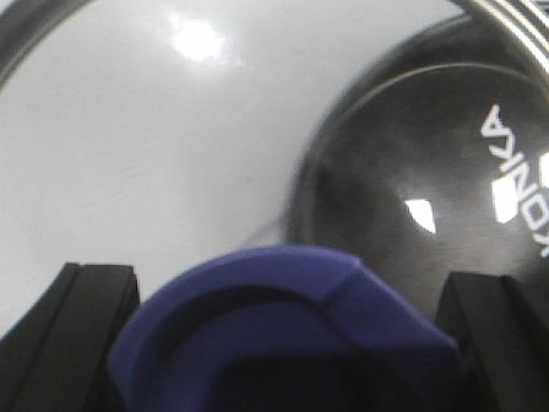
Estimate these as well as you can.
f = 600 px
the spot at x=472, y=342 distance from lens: 3.6 in.
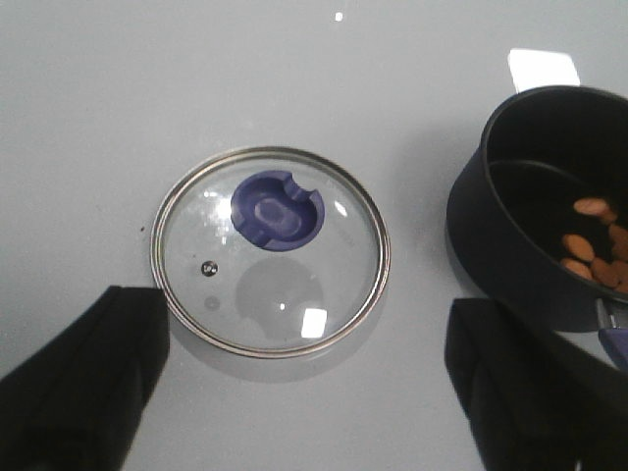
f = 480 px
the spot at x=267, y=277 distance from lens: 13.7 in.
